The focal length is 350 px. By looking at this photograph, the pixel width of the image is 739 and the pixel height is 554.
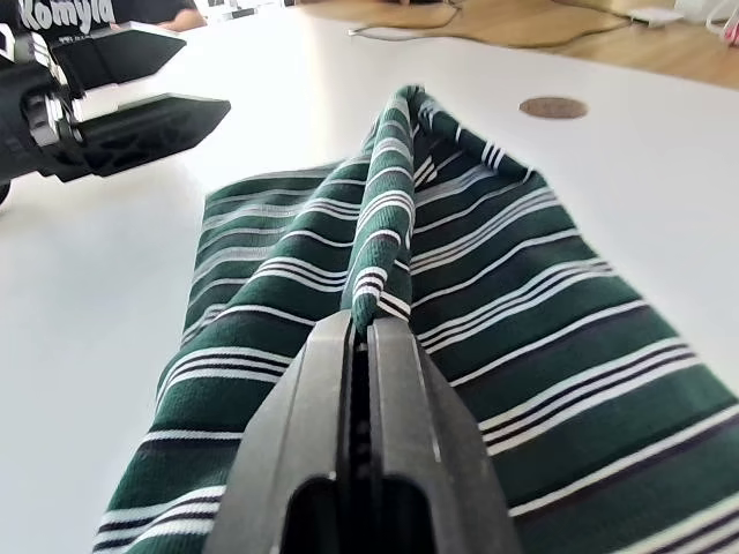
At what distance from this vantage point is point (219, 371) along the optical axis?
0.114 m

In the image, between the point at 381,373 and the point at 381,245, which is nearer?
the point at 381,373

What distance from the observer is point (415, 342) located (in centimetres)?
8.0

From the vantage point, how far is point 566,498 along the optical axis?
0.332 feet

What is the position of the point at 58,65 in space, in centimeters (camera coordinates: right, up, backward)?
(-17.8, 13.5, -19.7)

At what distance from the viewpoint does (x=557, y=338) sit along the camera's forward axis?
0.129m

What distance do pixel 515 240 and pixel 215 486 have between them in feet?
0.489

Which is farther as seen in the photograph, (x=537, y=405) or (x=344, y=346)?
(x=537, y=405)

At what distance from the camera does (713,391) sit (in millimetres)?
112

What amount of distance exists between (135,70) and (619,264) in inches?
12.29

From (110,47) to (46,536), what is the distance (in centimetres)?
26.6

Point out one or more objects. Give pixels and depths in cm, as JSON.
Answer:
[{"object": "cloth", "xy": [377, 270], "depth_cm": 10.9}]

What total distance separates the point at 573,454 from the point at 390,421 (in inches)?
3.10

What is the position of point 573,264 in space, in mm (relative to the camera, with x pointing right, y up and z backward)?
(87, 14, -147)

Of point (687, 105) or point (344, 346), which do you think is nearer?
point (344, 346)

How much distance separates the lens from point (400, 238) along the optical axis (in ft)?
0.408

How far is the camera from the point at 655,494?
99 mm

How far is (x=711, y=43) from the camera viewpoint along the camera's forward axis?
385 millimetres
